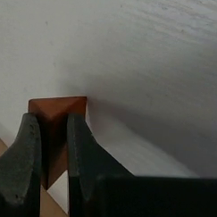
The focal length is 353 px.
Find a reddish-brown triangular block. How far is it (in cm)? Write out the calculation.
Location: (59, 108)
Edge pixels: (57, 97), (61, 173)
Apparent size = √((61 − 57)² + (173 − 97)²) = 76 px
Real size ≈ 3.3 cm
Distance from the camera = focal length × real size ÷ apparent size = 353 × 3.3 ÷ 76 = 15.3 cm
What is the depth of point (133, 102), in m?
0.149
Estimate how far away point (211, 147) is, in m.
0.129
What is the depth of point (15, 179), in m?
0.078
